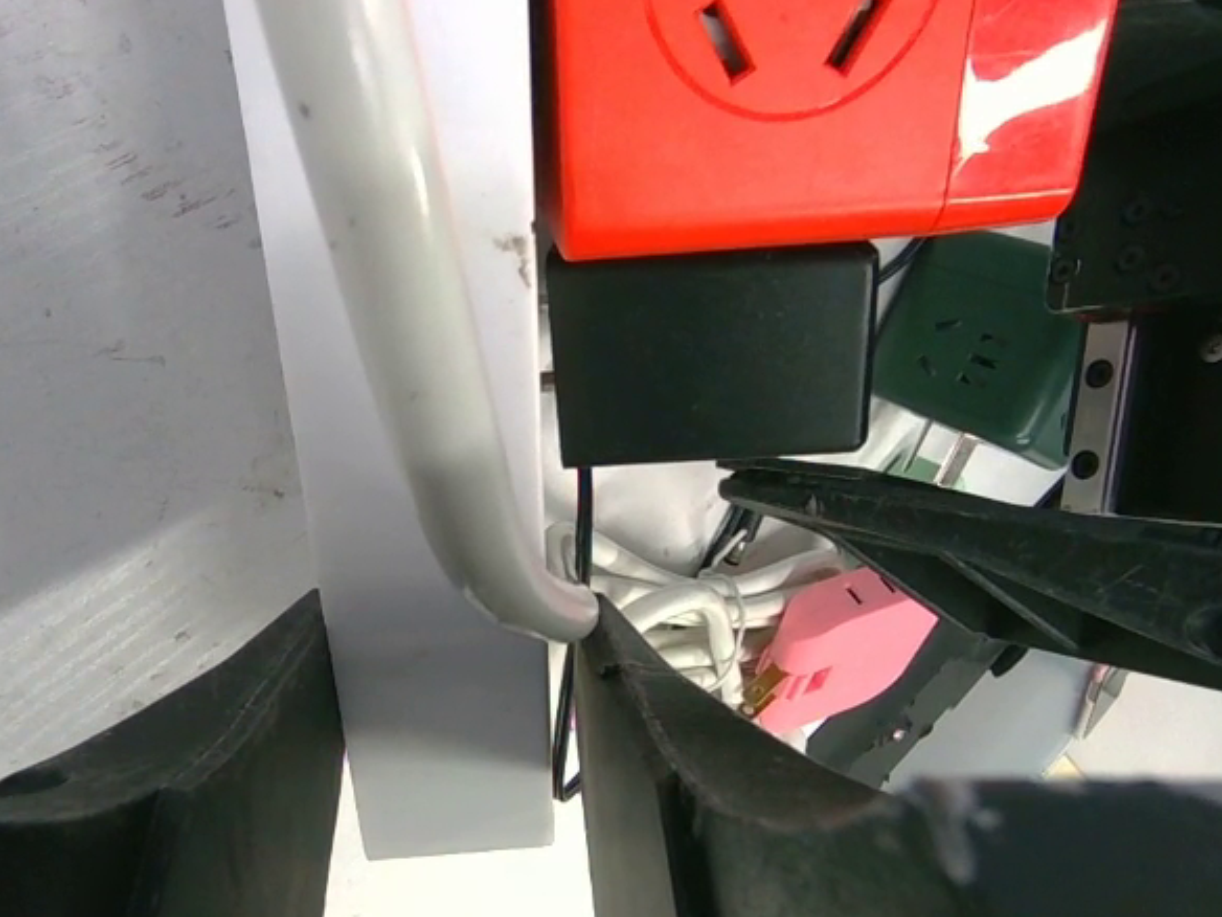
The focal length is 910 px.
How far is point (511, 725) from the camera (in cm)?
13.4
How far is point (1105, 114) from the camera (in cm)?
17.6
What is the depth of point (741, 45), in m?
0.093
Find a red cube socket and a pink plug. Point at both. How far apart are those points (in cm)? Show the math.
Red cube socket: pixel (783, 118), depth ≈ 9.7 cm
Pink plug: pixel (852, 631), depth ≈ 28.9 cm
Difference in the image plane ≈ 11.7 cm
Depth difference = 28.9 - 9.7 = 19.2 cm
Straight-line distance = √(difference in the image plane² + depth difference²) = √(11.7² + 19.2²) = 22.5 cm
